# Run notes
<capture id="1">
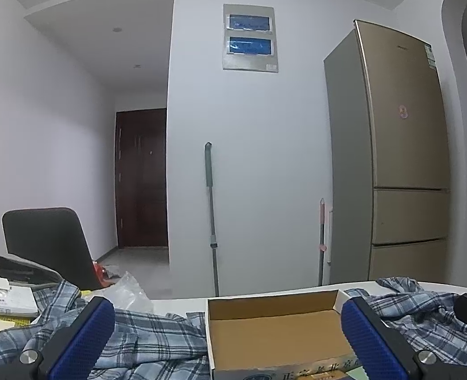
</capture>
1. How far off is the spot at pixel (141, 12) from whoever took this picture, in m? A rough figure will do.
1.8 meters.
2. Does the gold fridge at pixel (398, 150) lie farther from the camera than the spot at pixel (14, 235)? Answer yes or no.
Yes.
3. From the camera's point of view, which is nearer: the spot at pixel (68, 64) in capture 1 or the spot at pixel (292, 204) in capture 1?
The spot at pixel (292, 204) in capture 1.
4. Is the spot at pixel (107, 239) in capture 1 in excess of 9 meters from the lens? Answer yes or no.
No.
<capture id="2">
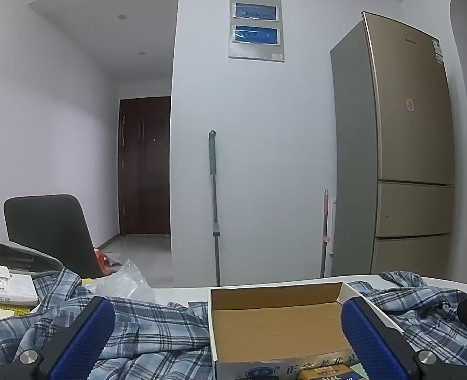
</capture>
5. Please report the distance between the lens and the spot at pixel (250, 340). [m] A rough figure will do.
0.3 meters.
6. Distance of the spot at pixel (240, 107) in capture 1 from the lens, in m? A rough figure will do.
1.5 meters.
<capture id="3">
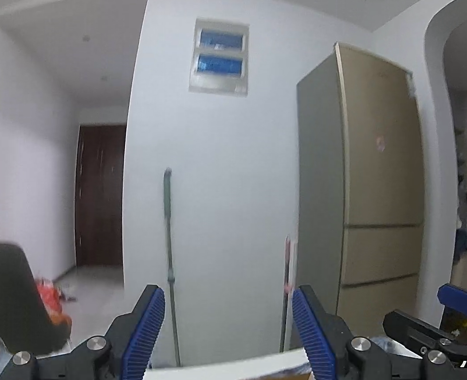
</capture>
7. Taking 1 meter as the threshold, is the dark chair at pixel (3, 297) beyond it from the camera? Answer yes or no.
No.
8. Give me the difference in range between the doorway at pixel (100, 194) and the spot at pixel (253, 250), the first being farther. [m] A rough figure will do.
2.2 meters.
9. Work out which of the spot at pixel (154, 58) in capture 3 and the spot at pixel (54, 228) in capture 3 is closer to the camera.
The spot at pixel (154, 58) in capture 3.
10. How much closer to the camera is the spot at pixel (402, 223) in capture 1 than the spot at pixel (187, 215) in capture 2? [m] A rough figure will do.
0.4 meters.
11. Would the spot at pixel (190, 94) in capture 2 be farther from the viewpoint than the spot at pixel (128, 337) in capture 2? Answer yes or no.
Yes.
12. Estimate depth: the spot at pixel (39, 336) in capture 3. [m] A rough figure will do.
0.7 meters.
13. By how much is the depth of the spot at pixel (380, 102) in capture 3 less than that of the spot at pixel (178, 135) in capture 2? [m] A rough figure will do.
0.4 meters.
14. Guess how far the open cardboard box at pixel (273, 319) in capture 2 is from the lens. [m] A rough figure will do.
0.4 meters.
